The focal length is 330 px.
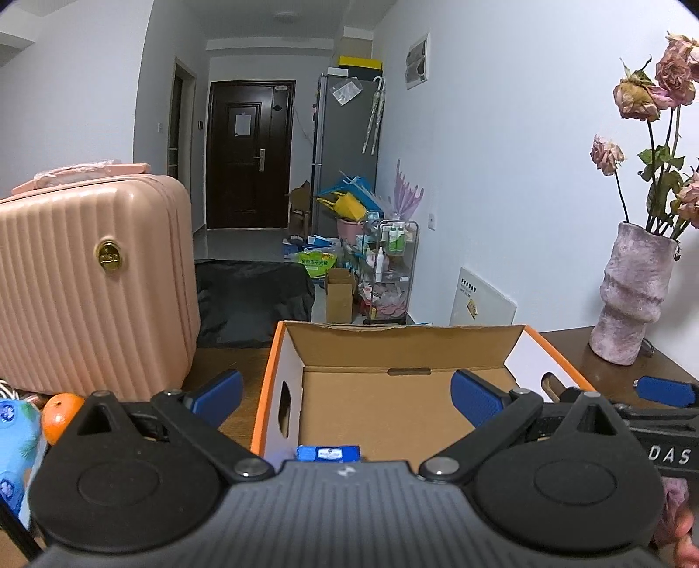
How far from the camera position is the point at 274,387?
0.27 meters

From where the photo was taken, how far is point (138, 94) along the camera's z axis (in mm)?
1742

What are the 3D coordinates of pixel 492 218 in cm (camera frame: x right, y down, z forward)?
(58.2, -29.6, 120.6)

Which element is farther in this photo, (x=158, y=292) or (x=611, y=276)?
(x=611, y=276)

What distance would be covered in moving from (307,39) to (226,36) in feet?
3.57

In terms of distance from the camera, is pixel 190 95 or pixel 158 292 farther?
pixel 190 95

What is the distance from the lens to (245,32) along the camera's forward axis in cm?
298.9

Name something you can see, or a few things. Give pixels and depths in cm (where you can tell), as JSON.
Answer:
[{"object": "orange", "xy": [59, 415]}, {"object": "blue packet", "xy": [329, 452], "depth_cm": 25.4}]

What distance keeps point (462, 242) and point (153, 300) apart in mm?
1403

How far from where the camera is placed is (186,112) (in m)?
3.07

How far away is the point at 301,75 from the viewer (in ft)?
12.24

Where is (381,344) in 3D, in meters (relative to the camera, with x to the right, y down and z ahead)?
(0.041, 0.065, 0.395)

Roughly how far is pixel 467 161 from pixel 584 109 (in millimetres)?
722

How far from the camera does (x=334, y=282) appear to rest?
2.07 meters

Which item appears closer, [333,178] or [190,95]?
[333,178]

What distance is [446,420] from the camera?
13.06 inches

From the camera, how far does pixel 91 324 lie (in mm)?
237

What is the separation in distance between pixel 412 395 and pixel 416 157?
6.096 feet
